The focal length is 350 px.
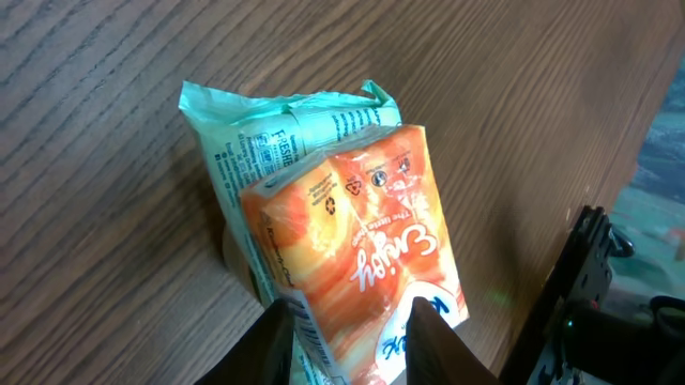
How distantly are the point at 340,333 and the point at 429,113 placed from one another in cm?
22.6

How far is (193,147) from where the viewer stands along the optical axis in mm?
194

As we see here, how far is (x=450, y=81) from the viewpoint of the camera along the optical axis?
0.29m

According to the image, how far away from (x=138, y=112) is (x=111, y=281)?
0.09m

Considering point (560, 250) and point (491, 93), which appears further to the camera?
point (560, 250)

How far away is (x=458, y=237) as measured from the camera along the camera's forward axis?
0.31 m

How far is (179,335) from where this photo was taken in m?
0.20

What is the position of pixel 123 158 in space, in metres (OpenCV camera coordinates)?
(-0.113, -0.018, 0.178)

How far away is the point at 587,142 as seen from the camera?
1.373 feet

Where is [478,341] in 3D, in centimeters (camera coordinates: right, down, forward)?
(13.1, 14.3, 33.4)

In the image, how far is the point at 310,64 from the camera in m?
0.23

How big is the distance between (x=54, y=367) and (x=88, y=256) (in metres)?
0.06

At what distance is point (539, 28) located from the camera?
1.170 feet

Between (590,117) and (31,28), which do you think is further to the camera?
(590,117)

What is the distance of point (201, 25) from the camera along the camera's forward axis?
0.19 metres

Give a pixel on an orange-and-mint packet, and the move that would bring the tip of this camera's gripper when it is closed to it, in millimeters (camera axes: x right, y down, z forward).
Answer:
[364,246], offset (7, -19, 1)

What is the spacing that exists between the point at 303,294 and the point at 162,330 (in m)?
0.14

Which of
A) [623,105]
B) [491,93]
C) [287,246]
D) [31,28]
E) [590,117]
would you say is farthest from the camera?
[623,105]
